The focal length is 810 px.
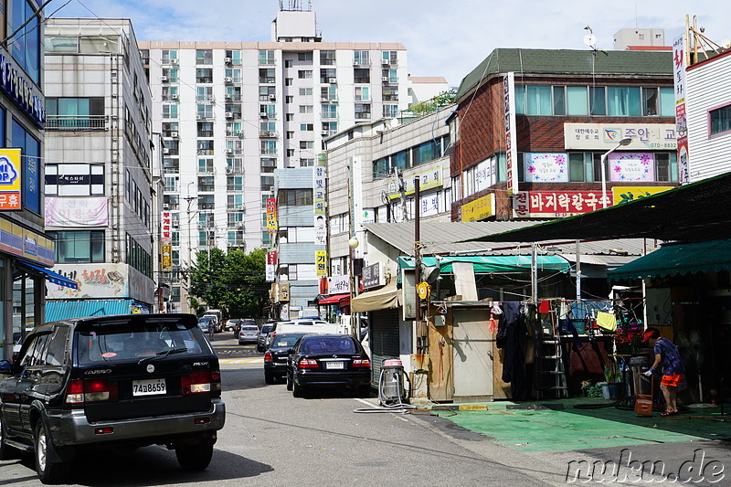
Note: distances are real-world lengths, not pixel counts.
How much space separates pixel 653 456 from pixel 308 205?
6397 cm

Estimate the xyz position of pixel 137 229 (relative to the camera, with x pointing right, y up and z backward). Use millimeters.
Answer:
(-14796, 890, -52250)

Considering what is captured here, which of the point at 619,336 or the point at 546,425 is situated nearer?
the point at 546,425

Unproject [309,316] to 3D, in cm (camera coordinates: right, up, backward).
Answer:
(-457, -594, -6544)

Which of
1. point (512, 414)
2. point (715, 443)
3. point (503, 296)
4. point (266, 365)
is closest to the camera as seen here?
point (715, 443)

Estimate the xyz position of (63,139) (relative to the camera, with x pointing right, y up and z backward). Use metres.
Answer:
(-17.10, 5.90, -45.59)

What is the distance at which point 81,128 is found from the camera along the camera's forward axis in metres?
46.1

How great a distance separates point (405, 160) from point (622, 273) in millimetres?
38270

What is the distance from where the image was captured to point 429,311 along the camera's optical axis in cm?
1752

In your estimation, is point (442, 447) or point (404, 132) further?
point (404, 132)

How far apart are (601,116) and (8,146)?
27067 mm

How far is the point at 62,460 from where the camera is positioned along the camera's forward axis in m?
8.61

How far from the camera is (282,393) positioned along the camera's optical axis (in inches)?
834

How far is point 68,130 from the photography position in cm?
4575

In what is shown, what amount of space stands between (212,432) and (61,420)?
1658 millimetres

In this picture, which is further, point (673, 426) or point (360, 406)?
point (360, 406)

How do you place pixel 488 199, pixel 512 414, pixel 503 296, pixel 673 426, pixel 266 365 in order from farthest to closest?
pixel 488 199 → pixel 266 365 → pixel 503 296 → pixel 512 414 → pixel 673 426

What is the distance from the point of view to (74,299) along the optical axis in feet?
146

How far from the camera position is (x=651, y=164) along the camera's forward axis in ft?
130

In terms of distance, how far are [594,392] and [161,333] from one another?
11603 mm

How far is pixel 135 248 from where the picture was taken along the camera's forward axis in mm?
51844

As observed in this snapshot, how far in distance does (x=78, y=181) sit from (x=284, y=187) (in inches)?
1129

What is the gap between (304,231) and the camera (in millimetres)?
73938
